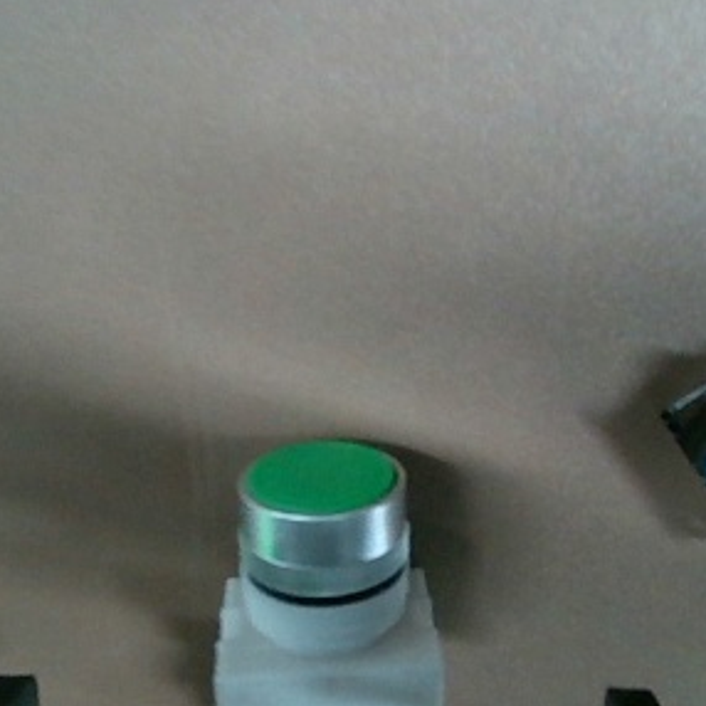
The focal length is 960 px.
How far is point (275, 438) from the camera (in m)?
0.17
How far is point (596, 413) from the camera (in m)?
0.17
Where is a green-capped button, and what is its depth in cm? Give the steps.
Position in the image: (317, 475)
Edge pixels: (245, 478), (396, 478)
Size in pixels = 396 - 245 = 151 px
Actual size: about 2.4 cm
Depth = focal length * actual size / size in pixels = 960 * 2.4 / 151 = 15.3 cm
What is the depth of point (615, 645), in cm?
18.6
